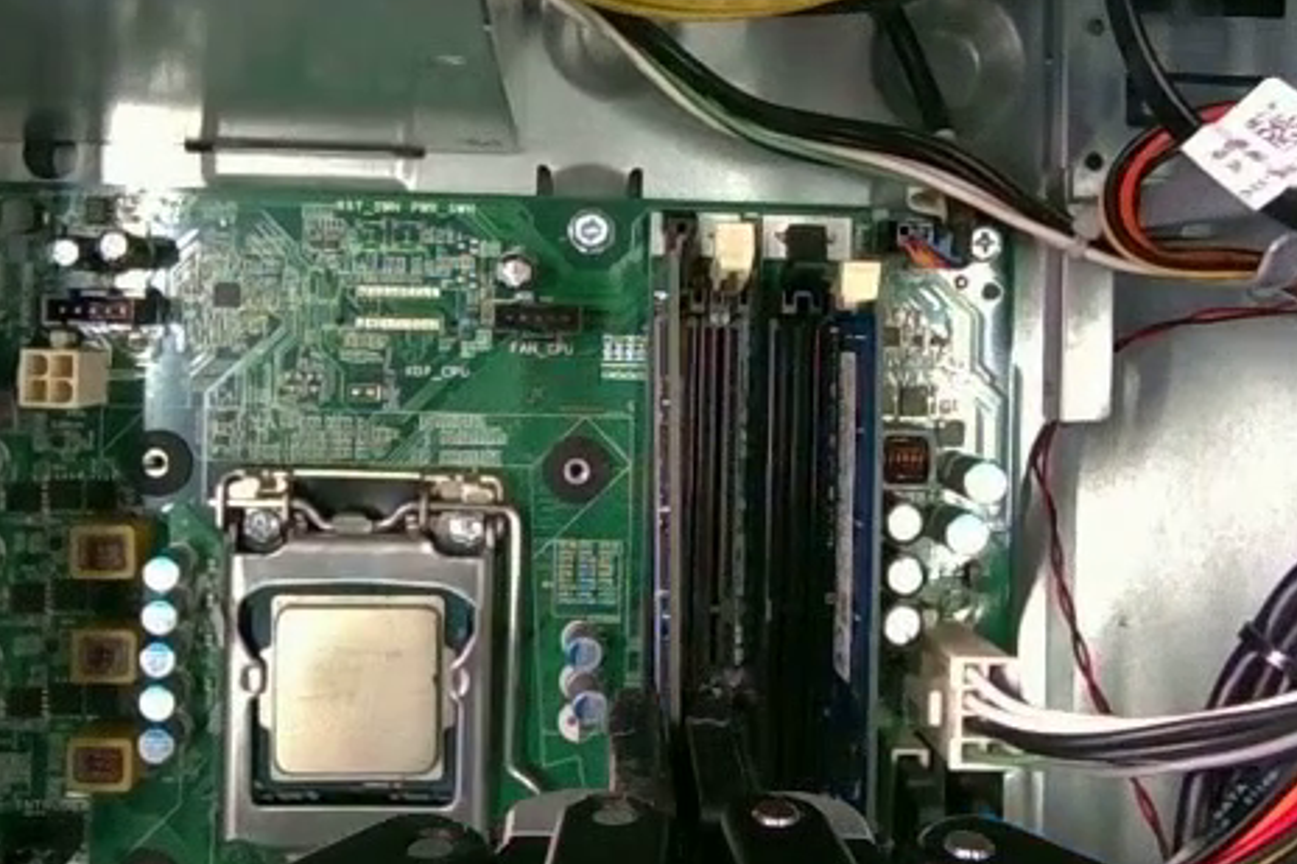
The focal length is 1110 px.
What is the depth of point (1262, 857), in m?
0.152
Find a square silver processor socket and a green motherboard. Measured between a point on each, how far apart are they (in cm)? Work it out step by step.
Square silver processor socket: pixel (359, 664), depth ≈ 19.2 cm
Green motherboard: pixel (177, 535), depth ≈ 19.6 cm
Difference in the image plane ≈ 3.9 cm
Depth difference = 19.6 - 19.2 = 0.4 cm
Straight-line distance = sqrt(difference in the image plane^2 + depth difference^2) = sqrt(3.9^2 + 0.4^2) = 3.9 cm
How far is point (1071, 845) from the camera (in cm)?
21.5
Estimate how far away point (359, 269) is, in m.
0.200
